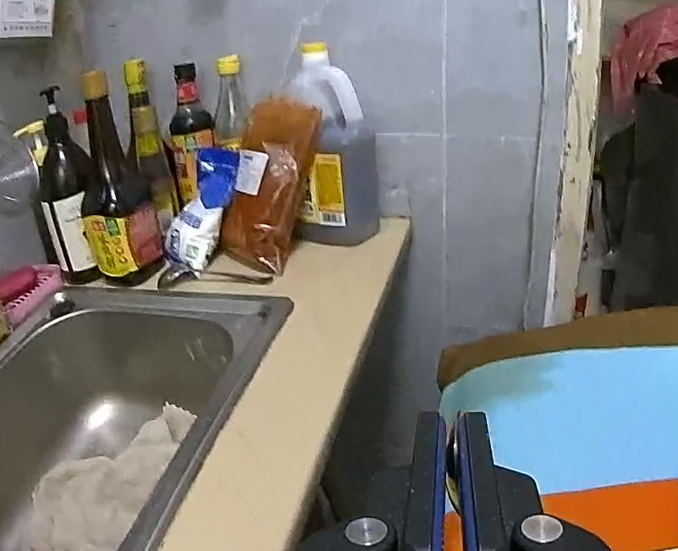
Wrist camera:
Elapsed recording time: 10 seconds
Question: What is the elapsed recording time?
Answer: 10 seconds

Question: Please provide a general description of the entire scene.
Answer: The photograph shows a kitchen corner with a beige counter, a metal sink containing a pale cloth, and a grey tiled wall. Several bottles and packets stand along the back of the counter. A dark gripper is visible at the bottom, in front of a light blue and orange surface.

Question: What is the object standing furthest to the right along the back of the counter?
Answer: It is a large plastic jug with a handle, a yellow cap and a yellow label.

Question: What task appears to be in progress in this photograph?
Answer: The specific task is not clear from this single image, although the gripper is positioned in a kitchen near a counter.

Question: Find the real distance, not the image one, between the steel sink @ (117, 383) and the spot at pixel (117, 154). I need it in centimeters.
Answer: 28.3 cm

